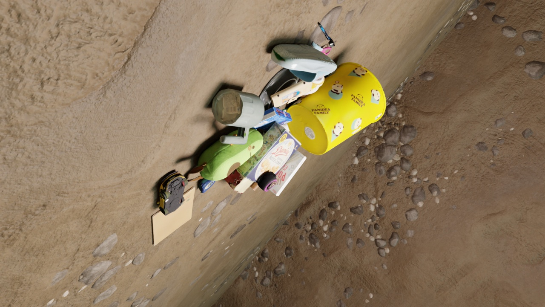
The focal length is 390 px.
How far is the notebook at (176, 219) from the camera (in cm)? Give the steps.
Opposite edges: (194, 187), (153, 245)
Actual size ~ 21.2 cm
Apparent size = sqrt((194 - 153)**2 + (245 - 187)**2) = 71 px
Distance from the camera = focal length * actual size / apparent size = 390 * 21.2 / 71 = 116.5 cm
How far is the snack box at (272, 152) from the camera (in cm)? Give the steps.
Opposite edges: (286, 125), (244, 177)
Actual size ~ 20.2 cm
Apparent size = sqrt((286 - 244)**2 + (177 - 125)**2) = 67 px
Distance from the camera = focal length * actual size / apparent size = 390 * 20.2 / 67 = 117.6 cm
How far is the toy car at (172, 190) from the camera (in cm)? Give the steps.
Opposite edges: (174, 170), (166, 215)
Actual size ~ 11.5 cm
Apparent size = sqrt((174 - 166)**2 + (215 - 170)**2) = 46 px
Distance from the camera = focal length * actual size / apparent size = 390 * 11.5 / 46 = 97.5 cm
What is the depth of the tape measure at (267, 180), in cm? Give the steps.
Opposite edges: (274, 173), (260, 188)
Actual size ~ 6.2 cm
Apparent size = sqrt((274 - 260)**2 + (188 - 173)**2) = 21 px
Distance from the camera = focal length * actual size / apparent size = 390 * 6.2 / 21 = 115.1 cm
